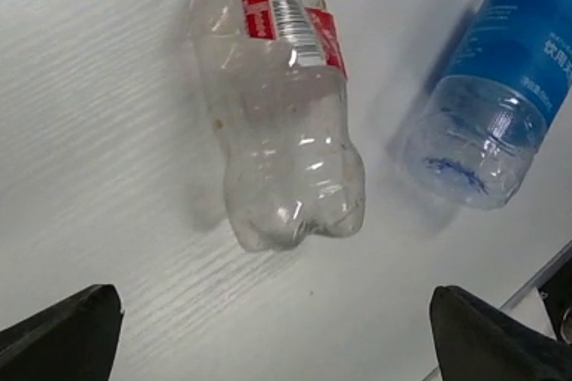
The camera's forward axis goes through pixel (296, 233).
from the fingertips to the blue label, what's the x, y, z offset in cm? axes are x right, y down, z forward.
(12.2, -11.4, 13.6)
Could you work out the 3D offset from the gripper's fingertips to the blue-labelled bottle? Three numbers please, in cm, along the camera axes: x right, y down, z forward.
(9.2, -5.9, 13.5)
